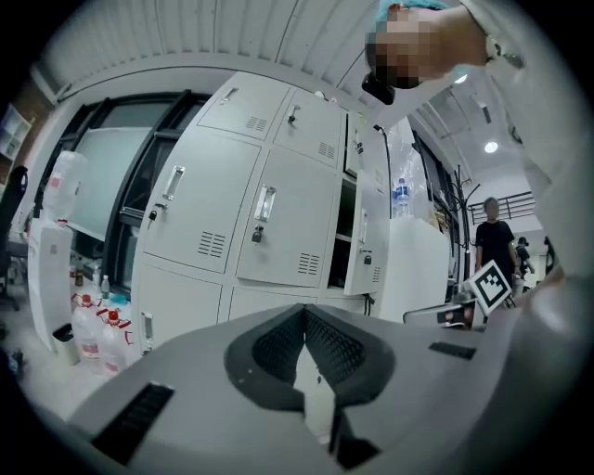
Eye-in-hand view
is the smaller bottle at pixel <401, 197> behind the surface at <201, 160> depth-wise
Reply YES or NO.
YES
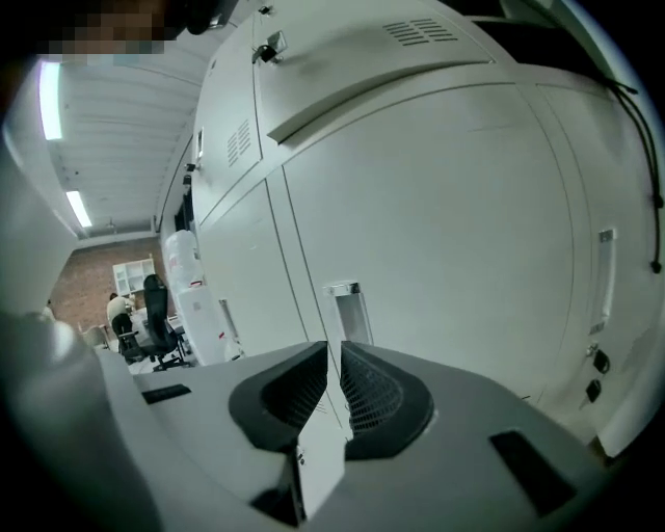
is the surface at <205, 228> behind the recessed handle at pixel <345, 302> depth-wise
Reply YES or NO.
YES
